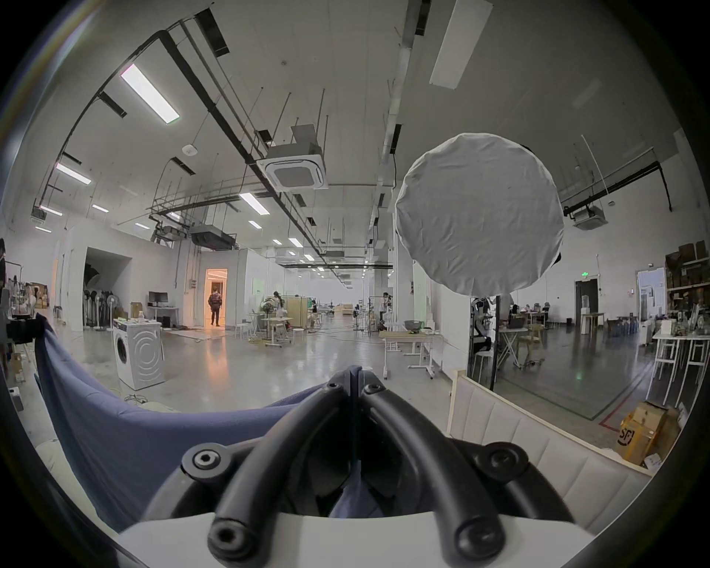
Any idea how far the surface at (x=243, y=355) is from the surface at (x=409, y=118) (meters)?
=> 6.43
How far off is the surface at (x=415, y=118) from the surface at (x=517, y=197) (meters)?
=> 4.53
How far from the camera would you say the surface at (x=457, y=379) is (meters)?
=> 0.95
Let me know the depth of the surface at (x=334, y=137). Answer in meters.
=> 4.40
Distance of the surface at (x=334, y=137) relative to the surface at (x=423, y=108) (meters)?
=> 2.27
